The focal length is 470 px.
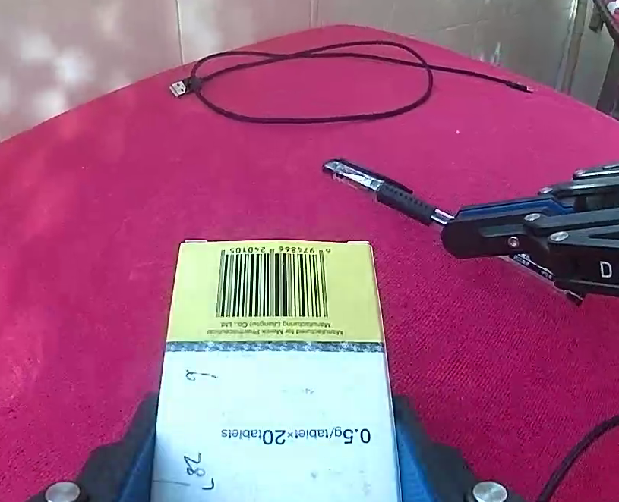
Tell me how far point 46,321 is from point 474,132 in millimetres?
322

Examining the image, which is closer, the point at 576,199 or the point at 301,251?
the point at 301,251

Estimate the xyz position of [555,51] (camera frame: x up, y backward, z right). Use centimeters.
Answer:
(85.8, -166.3, 105.5)

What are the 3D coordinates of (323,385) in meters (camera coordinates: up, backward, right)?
(-0.032, -0.108, 0.003)

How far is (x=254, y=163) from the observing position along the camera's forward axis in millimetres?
294

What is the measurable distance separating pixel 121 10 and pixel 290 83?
16.8cm

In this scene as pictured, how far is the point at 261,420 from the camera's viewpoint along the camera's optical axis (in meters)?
0.101

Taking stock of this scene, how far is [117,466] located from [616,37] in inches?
47.64

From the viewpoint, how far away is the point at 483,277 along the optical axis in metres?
0.226

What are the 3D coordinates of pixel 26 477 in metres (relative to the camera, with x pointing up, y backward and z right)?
(-0.083, -0.134, -0.103)

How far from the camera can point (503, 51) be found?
1138mm

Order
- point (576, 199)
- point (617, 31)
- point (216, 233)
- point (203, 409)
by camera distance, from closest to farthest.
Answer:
1. point (203, 409)
2. point (576, 199)
3. point (216, 233)
4. point (617, 31)

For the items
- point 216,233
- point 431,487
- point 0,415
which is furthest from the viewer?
point 216,233

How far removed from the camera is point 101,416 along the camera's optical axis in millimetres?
158

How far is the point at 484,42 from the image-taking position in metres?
1.016

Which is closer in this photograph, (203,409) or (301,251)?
(203,409)

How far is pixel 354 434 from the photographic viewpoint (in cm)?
10.0

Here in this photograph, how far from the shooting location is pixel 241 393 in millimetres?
105

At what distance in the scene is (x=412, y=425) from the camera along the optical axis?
102 millimetres

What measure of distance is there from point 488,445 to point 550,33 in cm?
182.0

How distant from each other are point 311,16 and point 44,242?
451 millimetres

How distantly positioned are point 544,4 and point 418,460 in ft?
5.587

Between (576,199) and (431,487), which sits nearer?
(431,487)
